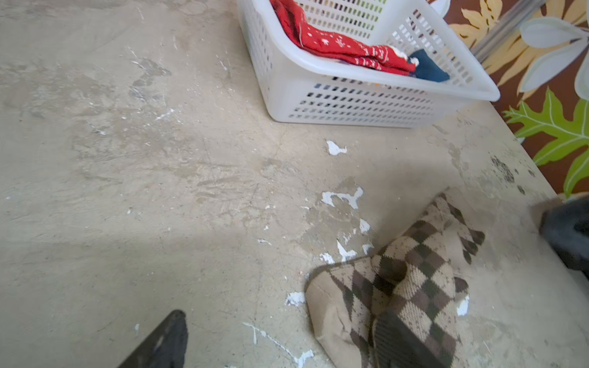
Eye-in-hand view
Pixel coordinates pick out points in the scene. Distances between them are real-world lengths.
distance point (578, 73) to point (292, 298) ... 79 centimetres
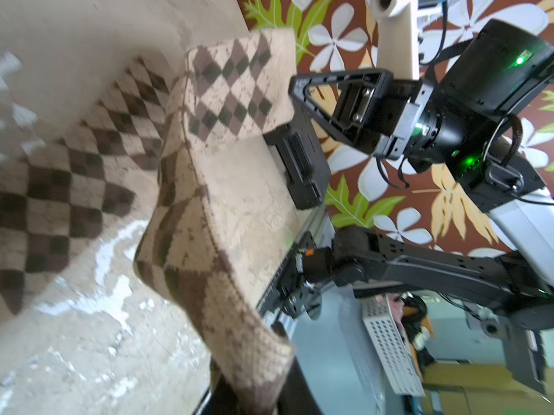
distance point (238, 93) to point (378, 225) ... 62 centimetres
